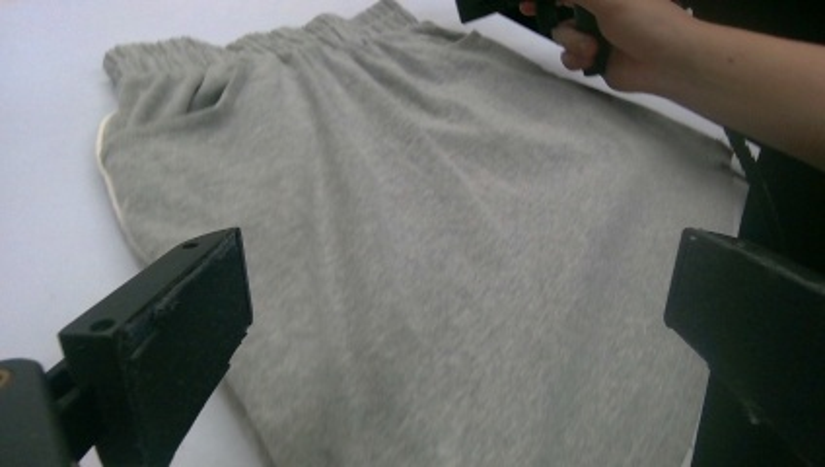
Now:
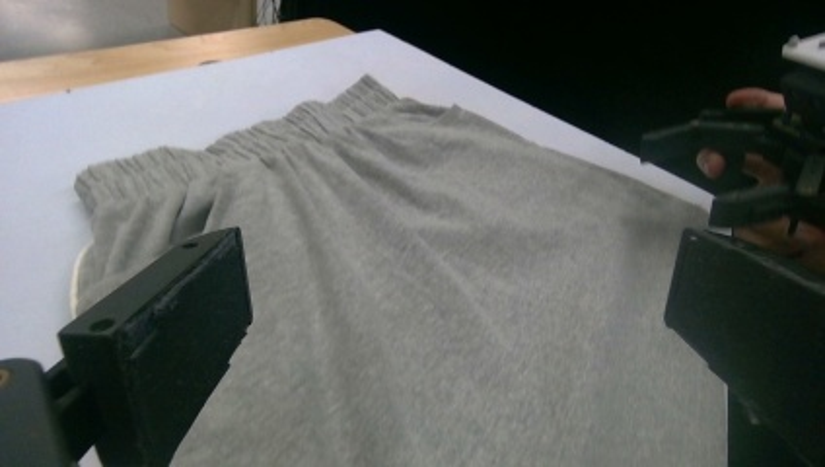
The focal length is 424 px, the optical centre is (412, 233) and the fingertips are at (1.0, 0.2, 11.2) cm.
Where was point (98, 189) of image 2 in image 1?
[123, 64]
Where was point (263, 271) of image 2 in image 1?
[271, 140]
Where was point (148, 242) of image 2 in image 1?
[168, 108]
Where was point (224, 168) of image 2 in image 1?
[242, 59]
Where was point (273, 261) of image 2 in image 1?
[281, 133]
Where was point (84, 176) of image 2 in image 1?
[112, 53]
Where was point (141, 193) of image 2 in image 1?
[162, 70]
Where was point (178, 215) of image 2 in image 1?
[196, 91]
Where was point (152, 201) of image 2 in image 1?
[172, 77]
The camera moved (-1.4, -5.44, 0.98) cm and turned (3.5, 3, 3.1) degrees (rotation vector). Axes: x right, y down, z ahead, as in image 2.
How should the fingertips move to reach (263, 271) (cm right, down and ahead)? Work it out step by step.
Match in image 1: (271, 140)
Lens distortion: small
With the camera's turn undone = (271, 140) rotated by (-3.5, -3, -3.1) degrees = (243, 174)
Parallax in y = 174 − 271 = -97 px
Pixels from centre = 174 − 233 = -59 px
Depth = (focal length × move down − pixels from centre × move ahead) ÷ parallax = (424 × (-5.44) − (-59) × 0.98) ÷ (-97) = (-2306.56 − (-57.82)) ÷ (-97) = -2248.74 ÷ (-97) = 23.2 cm
Right of the camera = (x − centre x) × depth ÷ focal length = (263 − 412) × 23.2 ÷ 424 = -8.2 cm
Down from the camera = (y − centre y) × depth ÷ focal length = (271 − 233) × 23.2 ÷ 424 = 2.1 cm
From the fingertips = (right, down, depth) − fingertips = (-8.2, 2.1, 23.2) − (1.0, 0.2, 11.2) = (-9.2, 1.9, 12.0) cm
Between the fingers? no
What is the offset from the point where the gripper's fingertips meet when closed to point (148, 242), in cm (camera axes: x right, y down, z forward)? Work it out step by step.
Match in image 1: (168, 108)
Lens distortion: small
With the camera's turn undone = (168, 108) rotated by (-3.5, -3, -3.1) degrees = (136, 146)
Parallax in y = 146 − 242 = -96 px
Pixels from centre = 146 − 233 = -87 px
Depth = (focal length × move down − pixels from centre × move ahead) ÷ parallax = (424 × (-5.44) − (-87) × 0.98) ÷ (-96) = (-2306.56 − (-85.26)) ÷ (-96) = -2221.3 ÷ (-96) = 23.1 cm
Right of the camera = (x − centre x) × depth ÷ focal length = (148 − 412) × 23.1 ÷ 424 = -14.4 cm
Down from the camera = (y − centre y) × depth ÷ focal length = (242 − 233) × 23.1 ÷ 424 = 0.5 cm
From the fingertips = (right, down, depth) − fingertips = (-14.4, 0.5, 23.1) − (1.0, 0.2, 11.2) = (-15.4, 0.3, 11.9) cm
Between the fingers? no
